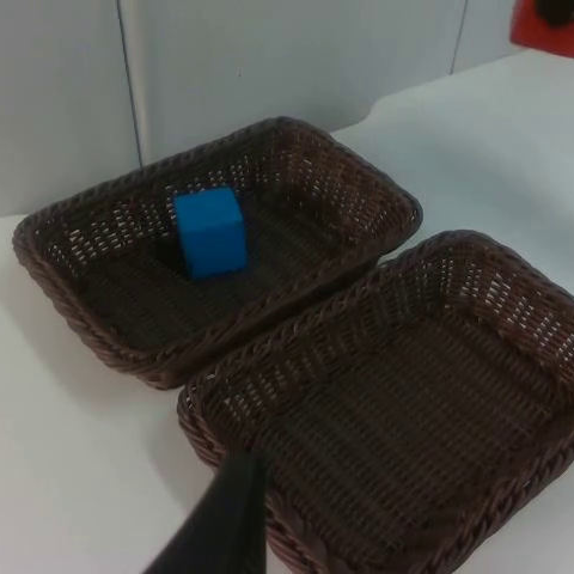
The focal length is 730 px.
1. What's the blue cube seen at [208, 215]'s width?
Best guess: 2.0 inches.
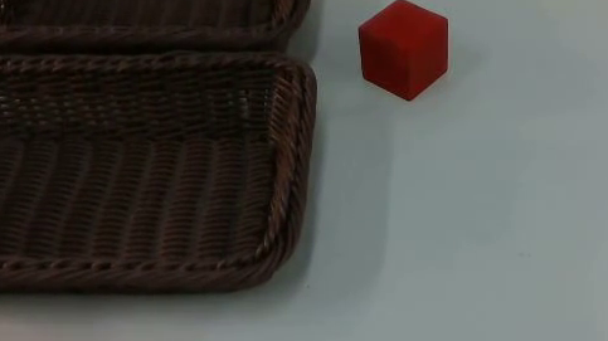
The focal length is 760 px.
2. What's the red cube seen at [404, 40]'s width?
Best guess: 2.6 inches.
